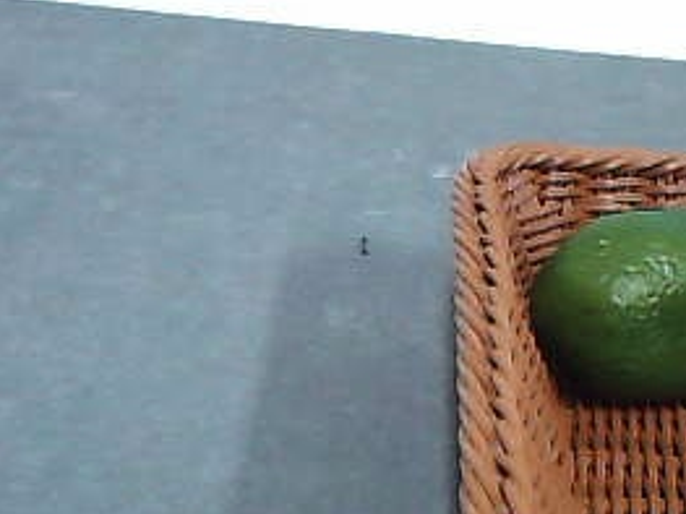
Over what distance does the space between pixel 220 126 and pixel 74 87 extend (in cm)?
8.4

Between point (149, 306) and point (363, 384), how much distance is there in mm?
86

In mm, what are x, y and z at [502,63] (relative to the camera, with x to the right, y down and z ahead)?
(92, -111, 694)

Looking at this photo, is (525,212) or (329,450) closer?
(329,450)

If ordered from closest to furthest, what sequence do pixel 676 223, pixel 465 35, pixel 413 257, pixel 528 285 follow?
pixel 676 223
pixel 528 285
pixel 413 257
pixel 465 35

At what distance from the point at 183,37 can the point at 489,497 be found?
0.509 meters

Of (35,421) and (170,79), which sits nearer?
(35,421)

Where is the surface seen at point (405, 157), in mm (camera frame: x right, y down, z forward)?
(29, -46, 556)

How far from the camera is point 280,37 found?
708 mm

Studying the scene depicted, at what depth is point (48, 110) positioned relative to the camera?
1.907ft

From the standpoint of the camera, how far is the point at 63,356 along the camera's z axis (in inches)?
15.41

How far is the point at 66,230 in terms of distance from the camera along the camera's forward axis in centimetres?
47.0

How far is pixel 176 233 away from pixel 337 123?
14.2cm

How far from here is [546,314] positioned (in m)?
0.343

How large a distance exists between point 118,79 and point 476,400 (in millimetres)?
407

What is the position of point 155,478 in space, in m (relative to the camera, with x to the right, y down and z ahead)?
(-0.052, 0.062, 0.335)

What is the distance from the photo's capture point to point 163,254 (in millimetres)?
458

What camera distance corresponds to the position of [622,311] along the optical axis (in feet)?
1.082

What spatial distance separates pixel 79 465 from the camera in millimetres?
341

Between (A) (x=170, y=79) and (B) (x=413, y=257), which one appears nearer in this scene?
(B) (x=413, y=257)

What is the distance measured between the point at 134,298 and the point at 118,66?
0.804 feet

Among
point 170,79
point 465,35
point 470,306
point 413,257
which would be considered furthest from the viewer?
point 465,35

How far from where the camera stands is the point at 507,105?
0.629 metres
